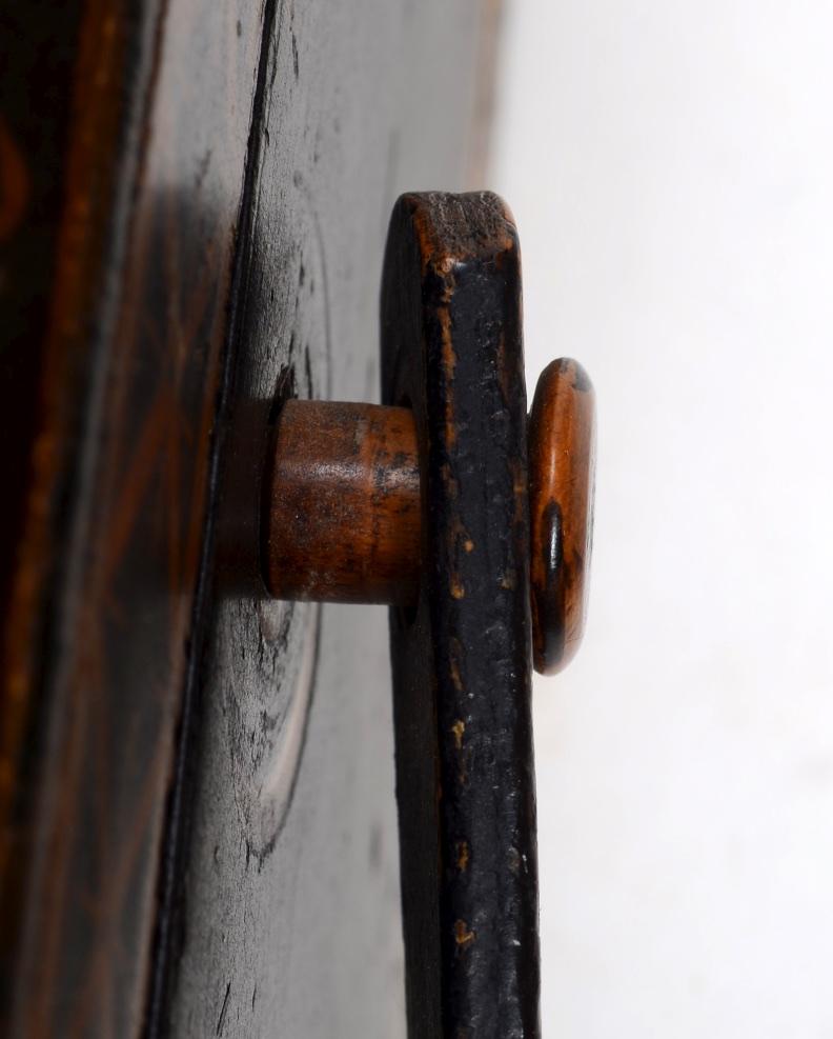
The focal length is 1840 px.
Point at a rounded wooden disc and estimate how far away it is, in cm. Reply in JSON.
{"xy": [561, 510], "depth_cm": 17.9}
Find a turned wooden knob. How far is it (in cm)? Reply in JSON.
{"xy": [383, 520], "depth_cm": 19.0}
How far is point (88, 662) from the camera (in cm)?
12.8
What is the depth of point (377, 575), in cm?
19.2
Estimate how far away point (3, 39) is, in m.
0.136
